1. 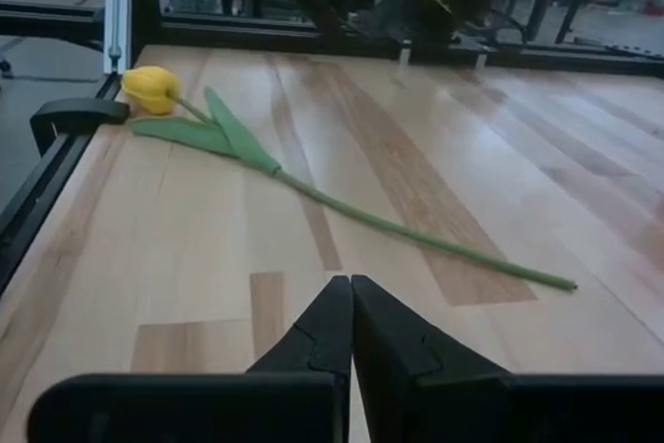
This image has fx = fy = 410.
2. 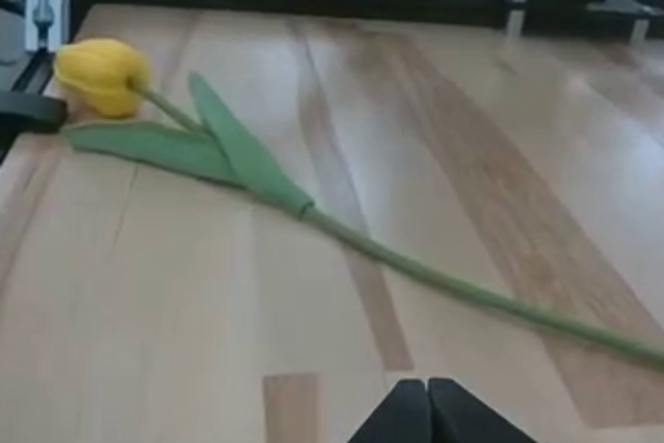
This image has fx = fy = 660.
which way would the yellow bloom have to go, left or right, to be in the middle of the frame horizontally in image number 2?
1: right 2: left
1
